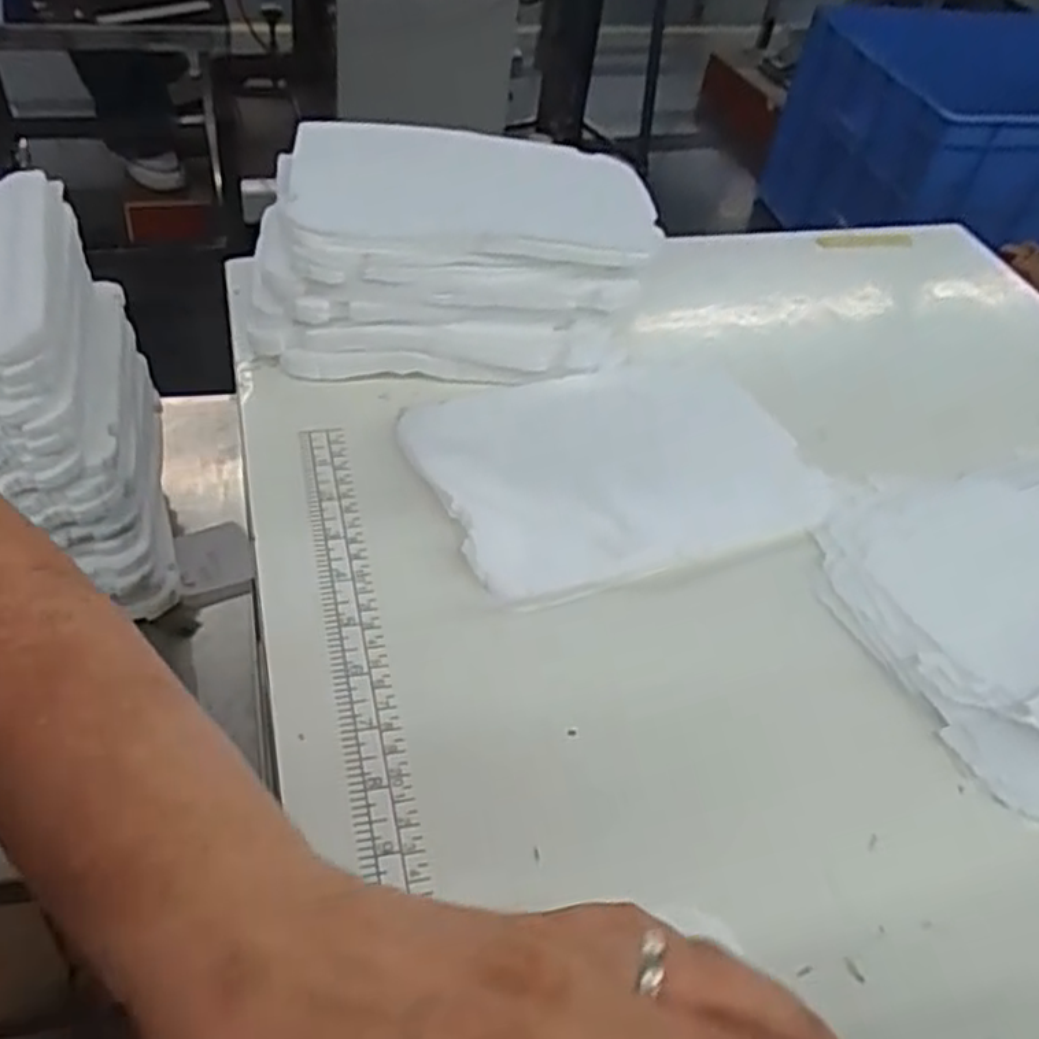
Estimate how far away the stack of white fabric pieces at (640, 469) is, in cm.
47.6
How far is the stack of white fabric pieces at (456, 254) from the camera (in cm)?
52.8
